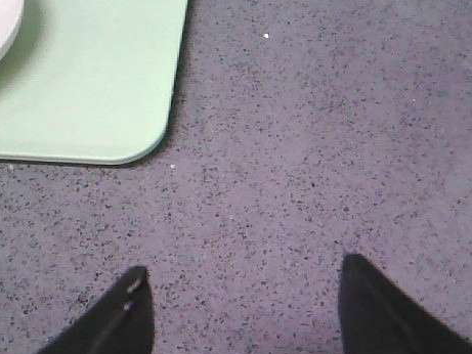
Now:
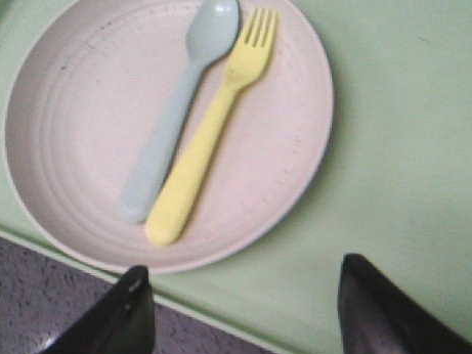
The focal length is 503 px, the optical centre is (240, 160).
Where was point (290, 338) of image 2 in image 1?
[2, 153]
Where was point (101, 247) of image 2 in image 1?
out of view
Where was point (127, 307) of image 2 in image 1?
on the gripper
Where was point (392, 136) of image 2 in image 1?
[80, 27]
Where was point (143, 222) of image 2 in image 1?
out of view
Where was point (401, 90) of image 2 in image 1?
[86, 2]
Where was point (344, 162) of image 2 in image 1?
[45, 47]
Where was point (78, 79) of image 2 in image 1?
out of view
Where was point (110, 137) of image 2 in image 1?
out of view
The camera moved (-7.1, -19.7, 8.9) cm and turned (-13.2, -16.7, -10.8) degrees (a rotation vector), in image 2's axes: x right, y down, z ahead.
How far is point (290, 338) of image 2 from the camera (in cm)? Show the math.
Match in image 1: (2, 153)
Lens distortion: small
Without the rotation = (2, 153) rotated by (13.2, 16.7, 10.8) degrees = (174, 11)
Disparity in y = 11 - 338 = -327 px
Pixels from centre = 11 - 160 = -149 px
Depth = (focal length * move down - pixels from centre * move ahead) / disparity = (503 * (-19.7) - (-149) * 8.9) / (-327) = (-9909.1 - (-1326.1)) / (-327) = -8583 / (-327) = 26.2 cm
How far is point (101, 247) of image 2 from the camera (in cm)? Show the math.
Match in image 1: out of view, so can't triangulate
Estimated depth: about 28.2 cm
